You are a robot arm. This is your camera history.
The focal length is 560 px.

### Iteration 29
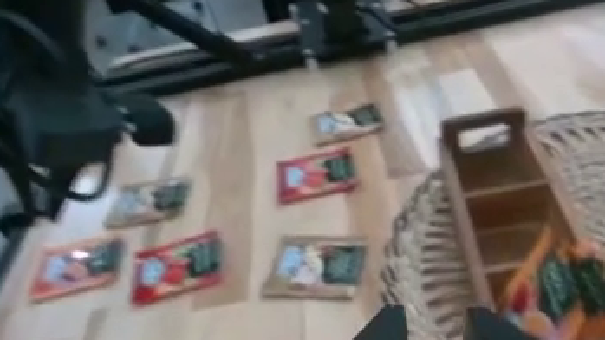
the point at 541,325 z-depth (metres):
0.283
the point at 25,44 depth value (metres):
0.395
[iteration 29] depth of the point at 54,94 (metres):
0.403

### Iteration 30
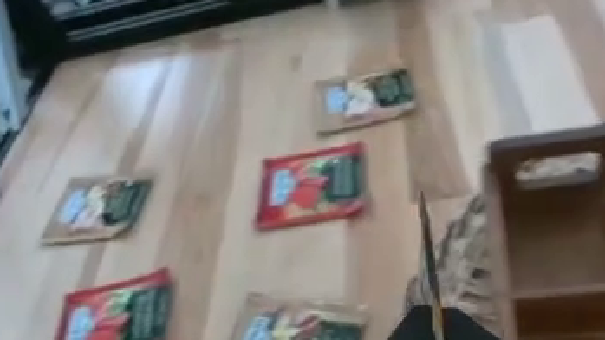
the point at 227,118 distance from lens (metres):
0.489
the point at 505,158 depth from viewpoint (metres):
0.273
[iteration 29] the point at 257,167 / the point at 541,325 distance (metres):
0.369
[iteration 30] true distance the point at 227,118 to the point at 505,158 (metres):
0.272
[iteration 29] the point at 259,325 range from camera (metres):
0.421
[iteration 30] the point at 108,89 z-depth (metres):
0.585
